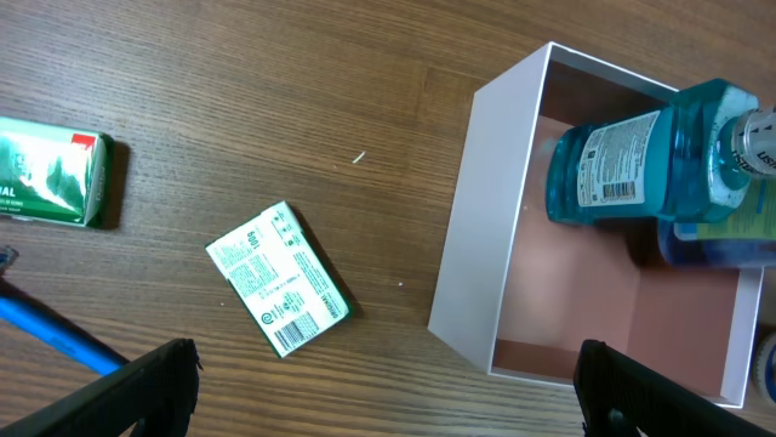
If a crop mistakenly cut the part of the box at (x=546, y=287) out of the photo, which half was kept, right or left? left
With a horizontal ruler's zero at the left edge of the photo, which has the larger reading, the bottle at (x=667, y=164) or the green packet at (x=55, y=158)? the bottle
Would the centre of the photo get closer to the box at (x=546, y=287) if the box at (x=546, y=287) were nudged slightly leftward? yes
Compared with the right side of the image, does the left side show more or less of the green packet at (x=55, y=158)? more
